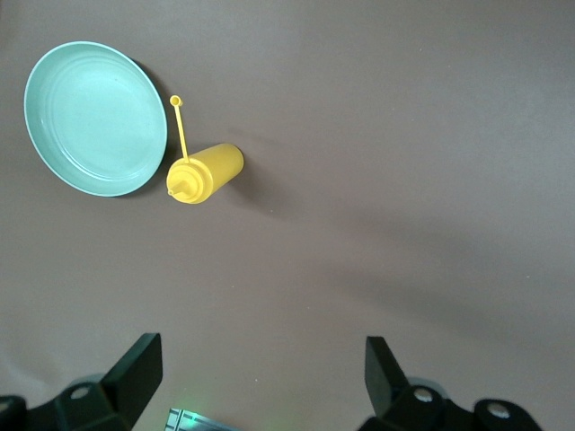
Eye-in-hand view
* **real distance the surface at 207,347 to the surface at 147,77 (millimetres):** 429
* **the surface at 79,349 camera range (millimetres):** 612
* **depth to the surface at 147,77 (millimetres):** 425
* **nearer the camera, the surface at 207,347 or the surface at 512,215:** surface at 512,215
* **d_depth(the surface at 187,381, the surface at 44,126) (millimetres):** 145
